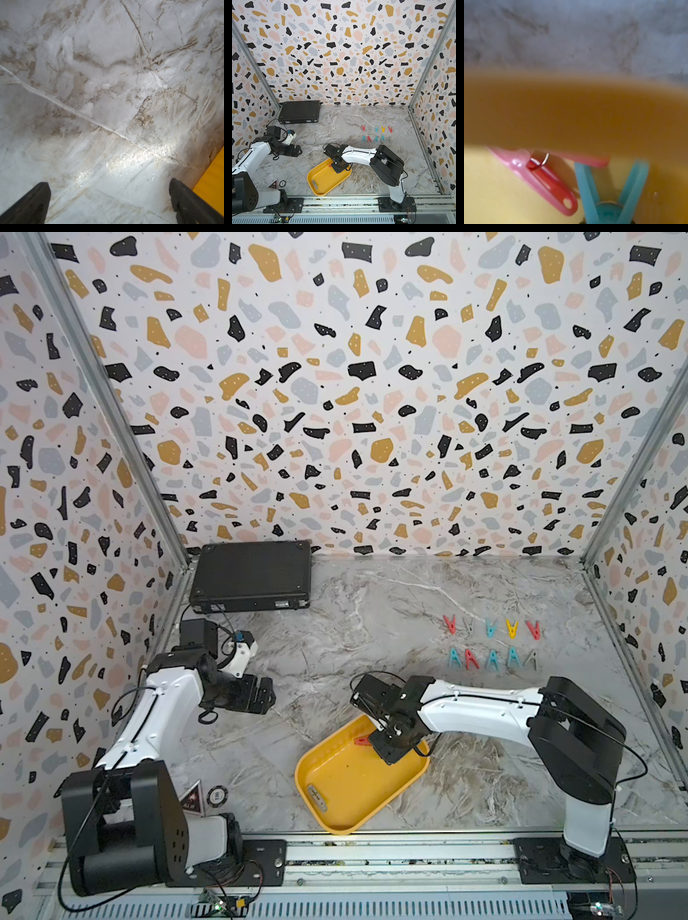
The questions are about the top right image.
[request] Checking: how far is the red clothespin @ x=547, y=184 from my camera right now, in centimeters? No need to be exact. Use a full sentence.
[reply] From where the picture was taken, the red clothespin @ x=547, y=184 is about 9 centimeters away.
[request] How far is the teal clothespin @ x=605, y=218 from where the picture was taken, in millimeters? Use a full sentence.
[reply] The depth of the teal clothespin @ x=605, y=218 is 81 millimeters.
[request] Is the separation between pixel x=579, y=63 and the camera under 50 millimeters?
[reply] no
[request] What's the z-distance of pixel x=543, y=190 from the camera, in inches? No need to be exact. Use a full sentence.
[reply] From the viewpoint of this photo, pixel x=543, y=190 is 4 inches away.
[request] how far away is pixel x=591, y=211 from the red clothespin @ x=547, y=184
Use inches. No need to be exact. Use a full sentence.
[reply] distance from the red clothespin @ x=547, y=184 to pixel x=591, y=211 is roughly 1 inch
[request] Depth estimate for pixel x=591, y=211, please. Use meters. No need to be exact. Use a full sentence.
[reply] From the viewpoint of this photo, pixel x=591, y=211 is 0.08 meters away.
